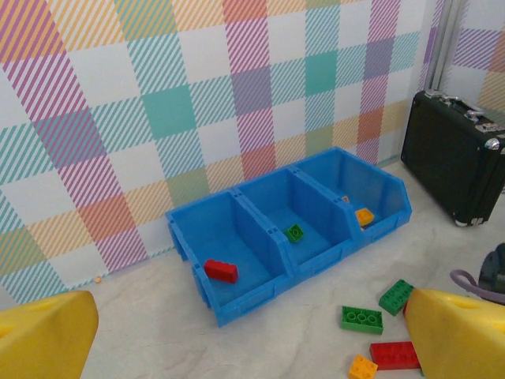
Which border of the frame, left or right, lies furthest from the green brick seen at <357, 319>? Return JSON.
=> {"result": "left"}
The left gripper takes the green brick seen at <357, 319> and the right gripper takes the blue plastic three-part bin seen at <237, 225>, both held across their width. Which gripper is opened further, right arm or left arm? Return JSON.
=> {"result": "right arm"}
Which vertical edge of the frame is not the closest one to the green brick seen at <357, 319>, right or left? Return JSON.
=> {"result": "left"}
Would recording the width of the green brick seen at <357, 319> in place of the width of the blue plastic three-part bin seen at <237, 225> underestimate or overestimate the true width of the blue plastic three-part bin seen at <237, 225>? Return JSON.
=> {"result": "underestimate"}
